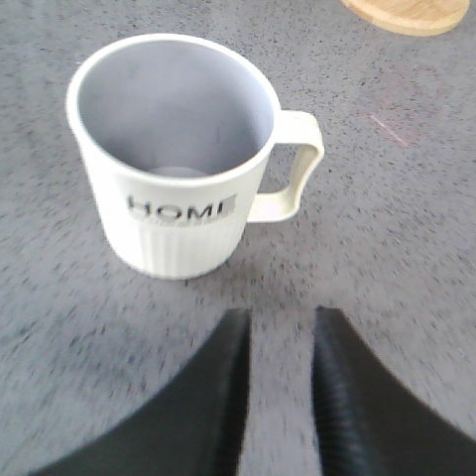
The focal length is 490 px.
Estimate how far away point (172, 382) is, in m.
0.081
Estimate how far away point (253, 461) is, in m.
0.230
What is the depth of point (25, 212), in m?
0.269
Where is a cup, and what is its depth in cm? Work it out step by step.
Position in the image: (178, 121)
Edge pixels: (164, 34), (234, 249)
Span in pixels = √((234 - 164)² + (249 - 34)²) = 226 px
Actual span ≈ 11.1 cm
Depth = focal length · actual span / span in pixels = 490 · 11.1 / 226 = 24.1 cm
